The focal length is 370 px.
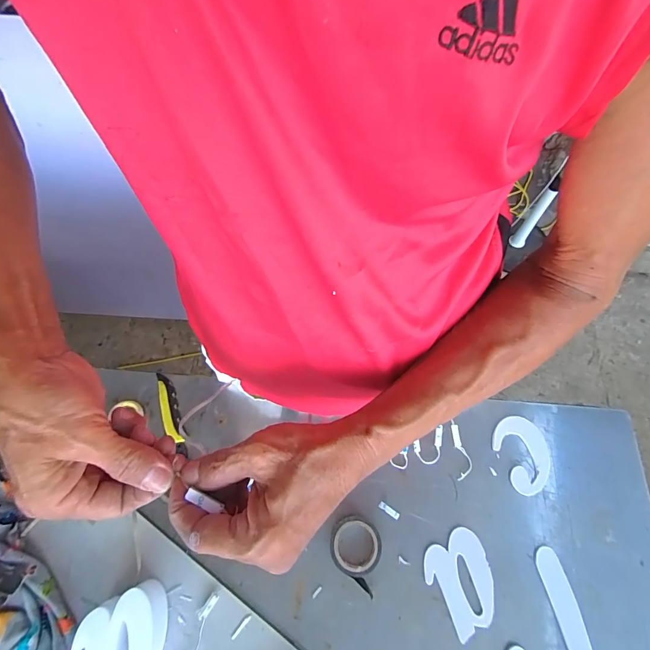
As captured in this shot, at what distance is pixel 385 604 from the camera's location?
40.7cm

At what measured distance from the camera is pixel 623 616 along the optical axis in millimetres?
391

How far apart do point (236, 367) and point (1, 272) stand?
0.173m

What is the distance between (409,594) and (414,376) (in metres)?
0.285

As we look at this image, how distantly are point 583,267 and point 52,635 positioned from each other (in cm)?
59.0

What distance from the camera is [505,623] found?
39.2 centimetres

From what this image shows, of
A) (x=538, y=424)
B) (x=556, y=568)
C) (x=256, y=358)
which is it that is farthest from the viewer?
(x=538, y=424)

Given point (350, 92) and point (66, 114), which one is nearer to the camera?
point (350, 92)

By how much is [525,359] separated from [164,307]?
1362mm

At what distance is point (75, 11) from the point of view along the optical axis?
151mm

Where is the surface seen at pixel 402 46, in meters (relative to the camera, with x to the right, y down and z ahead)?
(0.030, -0.107, 0.137)

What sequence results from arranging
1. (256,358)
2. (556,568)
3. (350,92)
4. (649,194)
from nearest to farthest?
(350,92) < (649,194) < (256,358) < (556,568)

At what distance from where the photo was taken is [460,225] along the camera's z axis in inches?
10.03

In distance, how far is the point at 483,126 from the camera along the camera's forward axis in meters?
0.163

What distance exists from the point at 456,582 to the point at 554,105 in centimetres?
45.7

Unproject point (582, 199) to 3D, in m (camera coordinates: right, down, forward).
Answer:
(0.157, -0.076, 0.217)

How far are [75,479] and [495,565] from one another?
422mm

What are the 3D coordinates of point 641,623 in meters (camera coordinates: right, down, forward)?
(0.335, 0.315, 0.390)

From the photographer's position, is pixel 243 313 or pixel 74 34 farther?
pixel 243 313

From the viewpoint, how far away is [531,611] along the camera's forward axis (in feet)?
1.299

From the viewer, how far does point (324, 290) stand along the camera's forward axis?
0.231 m

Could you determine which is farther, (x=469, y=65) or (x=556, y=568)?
(x=556, y=568)

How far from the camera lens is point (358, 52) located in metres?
0.140
